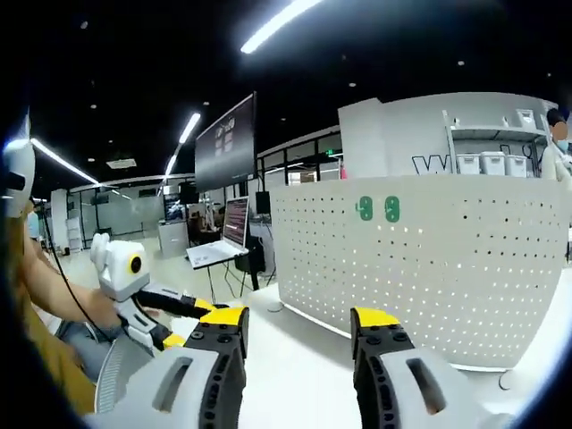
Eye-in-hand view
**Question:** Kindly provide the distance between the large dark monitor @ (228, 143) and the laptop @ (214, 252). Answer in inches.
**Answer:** Around 19.9 inches.

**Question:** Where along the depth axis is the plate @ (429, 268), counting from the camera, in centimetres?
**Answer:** The camera is 24.7 centimetres from the plate @ (429, 268).

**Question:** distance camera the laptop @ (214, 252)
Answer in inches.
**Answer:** Somewhere near 32.8 inches.

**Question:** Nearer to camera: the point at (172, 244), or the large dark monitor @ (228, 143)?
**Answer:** The large dark monitor @ (228, 143) is in front.

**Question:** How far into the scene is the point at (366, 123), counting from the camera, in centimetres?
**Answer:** It's 248.6 centimetres away.

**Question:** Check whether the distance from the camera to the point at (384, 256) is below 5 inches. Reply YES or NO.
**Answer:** NO

